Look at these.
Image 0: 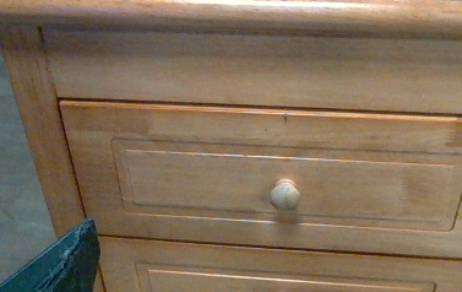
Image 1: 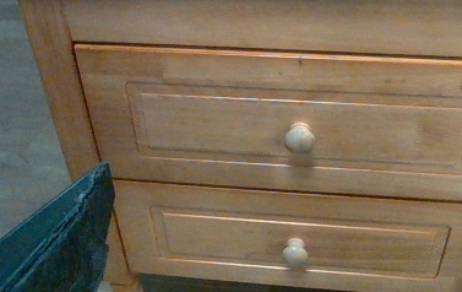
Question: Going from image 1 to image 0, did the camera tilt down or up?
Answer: Up

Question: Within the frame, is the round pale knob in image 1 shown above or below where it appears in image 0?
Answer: Above

